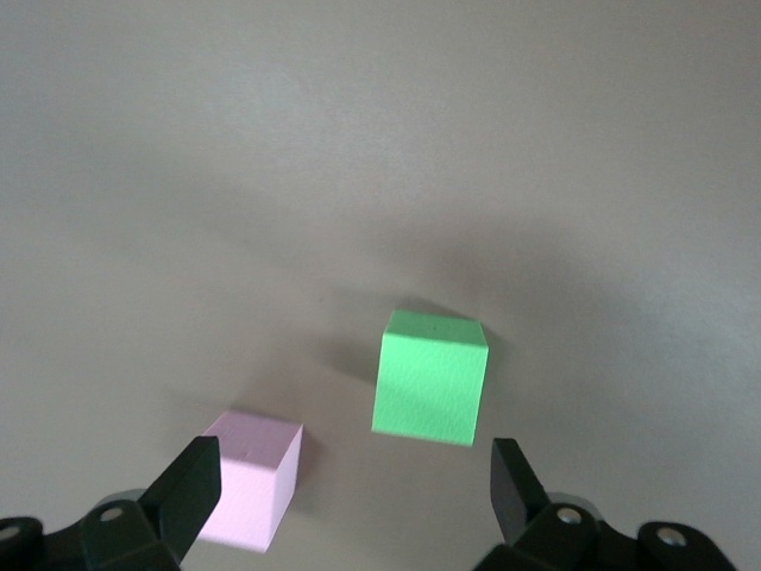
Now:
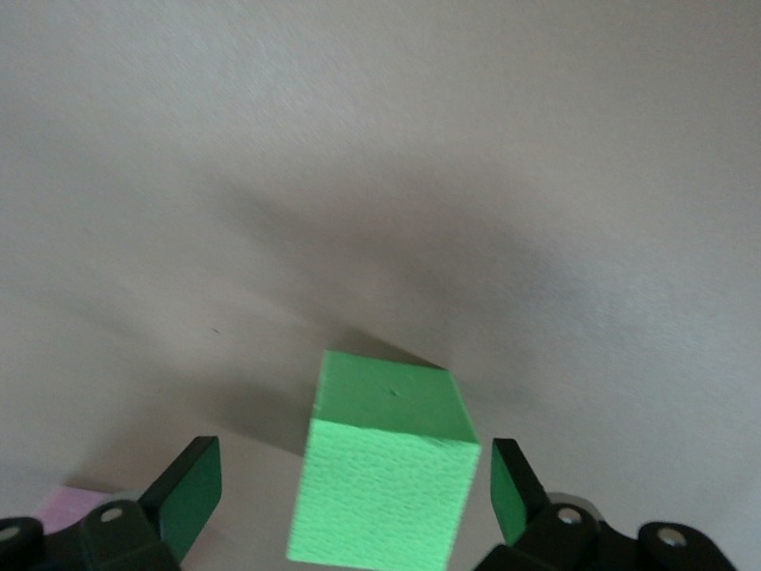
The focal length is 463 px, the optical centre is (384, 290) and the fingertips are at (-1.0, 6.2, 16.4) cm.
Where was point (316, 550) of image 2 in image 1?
[389, 423]
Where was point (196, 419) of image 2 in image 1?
[309, 362]
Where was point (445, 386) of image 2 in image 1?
[473, 327]
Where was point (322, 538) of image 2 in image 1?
[392, 416]
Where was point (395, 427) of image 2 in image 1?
[434, 338]
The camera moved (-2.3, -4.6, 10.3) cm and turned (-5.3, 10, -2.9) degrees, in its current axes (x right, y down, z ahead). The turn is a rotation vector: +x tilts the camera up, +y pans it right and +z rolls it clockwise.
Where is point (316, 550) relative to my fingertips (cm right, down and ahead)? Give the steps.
In image 1: (389, 423)
Lens distortion: small
Without the rotation = (389, 423) rotated by (5.3, -10, 2.9) degrees = (303, 377)
Parallax in y = 377 − 550 = -173 px
Pixels from centre = 377 − 290 = 87 px
Depth = (focal length × move down − pixels from centre × move ahead) ÷ parallax = (463 × (-4.6) − 87 × 10.3) ÷ (-173) = (-2129.8 − 896.1) ÷ (-173) = -3025.9 ÷ (-173) = 17.5 cm
Right of the camera = (x − centre x) × depth ÷ focal length = (316 − 384) × 17.5 ÷ 463 = -2.6 cm
Down from the camera = (y − centre y) × depth ÷ focal length = (550 − 290) × 17.5 ÷ 463 = 9.8 cm
Offset = (right, down, depth) − fingertips = (-2.6, 9.8, 17.5) − (-1.0, 6.2, 16.4) = (-1.6, 3.6, 1.1) cm
If I closed now, would that point be between the fingertips? no
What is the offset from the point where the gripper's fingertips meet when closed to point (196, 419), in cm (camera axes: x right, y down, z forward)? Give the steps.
In image 1: (309, 362)
Lens distortion: small
Without the rotation = (309, 362) rotated by (5.3, -10, 2.9) degrees = (221, 315)
Parallax in y = 315 − 419 = -104 px
Pixels from centre = 315 − 290 = 25 px
Depth = (focal length × move down − pixels from centre × move ahead) ÷ parallax = (463 × (-4.6) − 25 × 10.3) ÷ (-104) = (-2129.8 − 257.5) ÷ (-104) = -2387.3 ÷ (-104) = 23.0 cm
Right of the camera = (x − centre x) × depth ÷ focal length = (196 − 384) × 23.0 ÷ 463 = -9.3 cm
Down from the camera = (y − centre y) × depth ÷ focal length = (419 − 290) × 23.0 ÷ 463 = 6.4 cm
Offset = (right, down, depth) − fingertips = (-9.3, 6.4, 23.0) − (-1.0, 6.2, 16.4) = (-8.3, 0.2, 6.6) cm
If I closed now, would that point be between the fingertips? no
